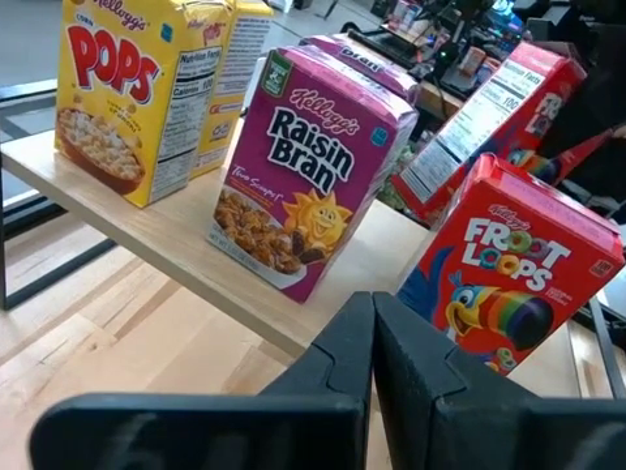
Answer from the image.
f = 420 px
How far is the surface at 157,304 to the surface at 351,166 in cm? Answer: Close to 27.2cm.
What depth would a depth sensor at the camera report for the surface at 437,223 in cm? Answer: Roughly 21.9cm.
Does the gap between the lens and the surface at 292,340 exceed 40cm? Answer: No
